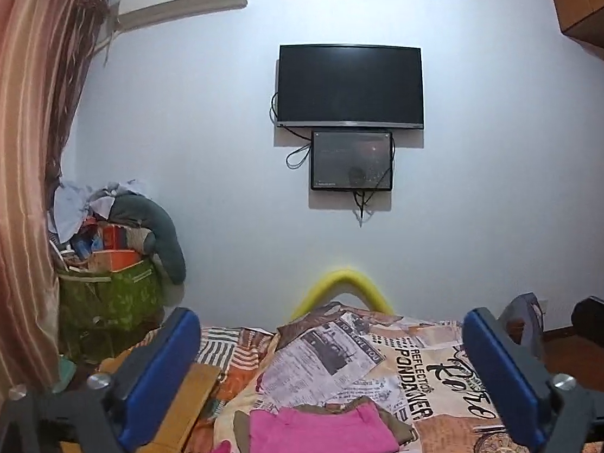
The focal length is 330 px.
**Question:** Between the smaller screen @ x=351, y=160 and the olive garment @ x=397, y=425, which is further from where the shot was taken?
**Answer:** The smaller screen

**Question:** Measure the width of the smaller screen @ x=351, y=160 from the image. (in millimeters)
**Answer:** Around 389 millimeters

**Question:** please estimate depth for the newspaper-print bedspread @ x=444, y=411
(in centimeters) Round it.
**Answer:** Around 55 centimeters

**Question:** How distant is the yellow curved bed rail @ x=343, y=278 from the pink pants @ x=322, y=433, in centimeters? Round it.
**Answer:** Around 117 centimeters

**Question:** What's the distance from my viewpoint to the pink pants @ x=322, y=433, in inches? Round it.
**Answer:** Around 21 inches

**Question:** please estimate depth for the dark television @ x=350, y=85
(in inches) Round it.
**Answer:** Around 61 inches

